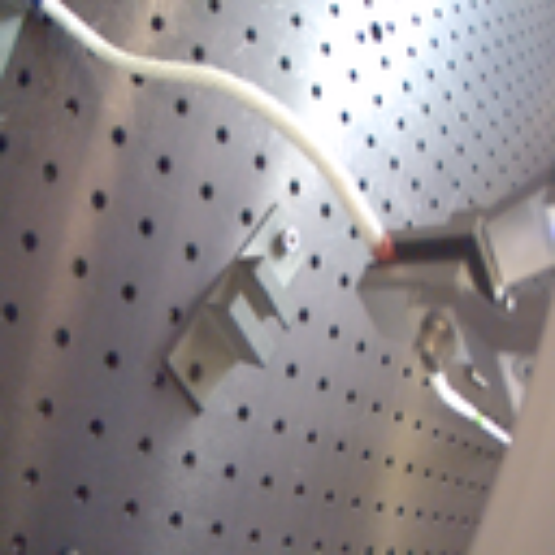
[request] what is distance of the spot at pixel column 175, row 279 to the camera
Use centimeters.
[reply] Looks like 21.7 cm.
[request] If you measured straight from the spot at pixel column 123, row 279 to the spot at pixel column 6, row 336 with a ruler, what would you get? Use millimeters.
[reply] About 58 mm apart.
